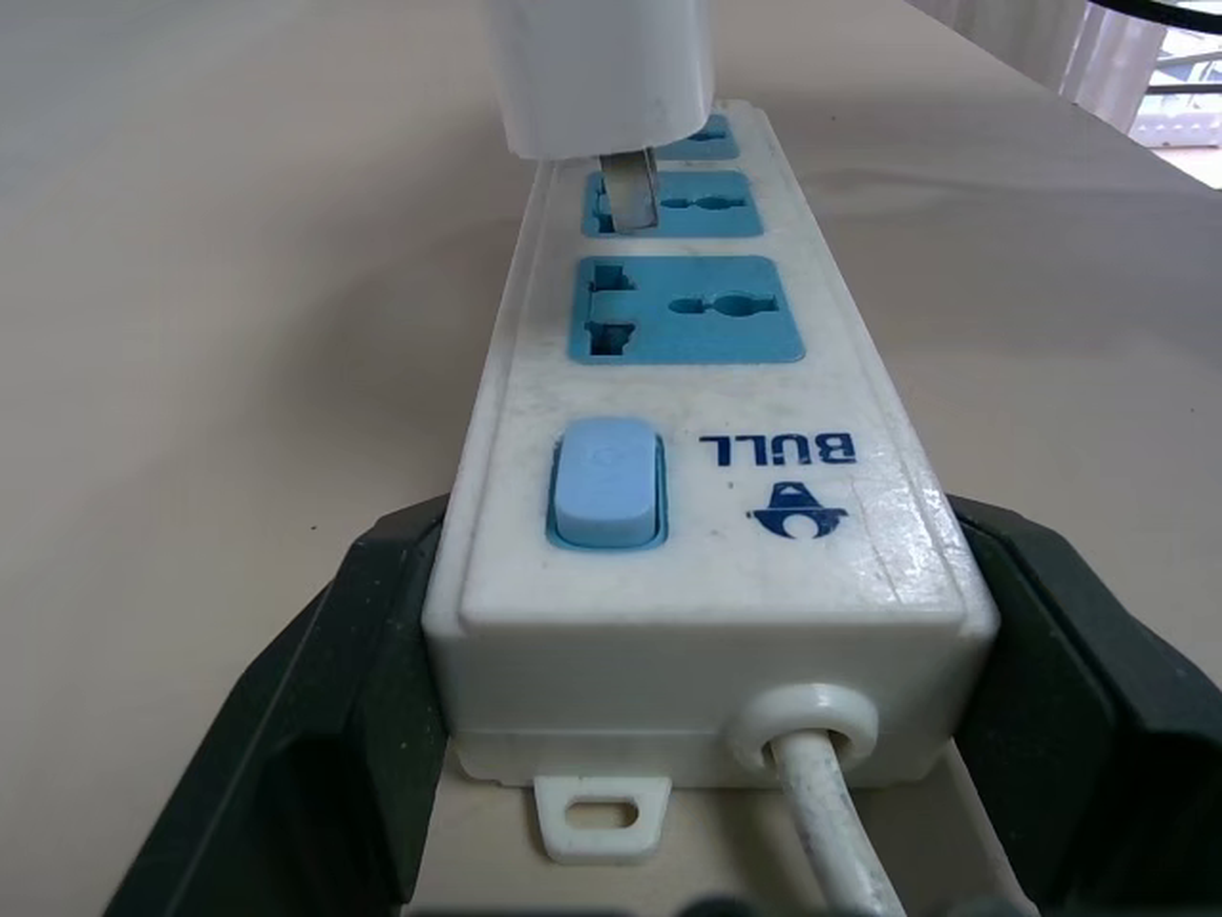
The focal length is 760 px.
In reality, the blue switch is twelve millimetres wide.
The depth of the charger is seventy-three millimetres.
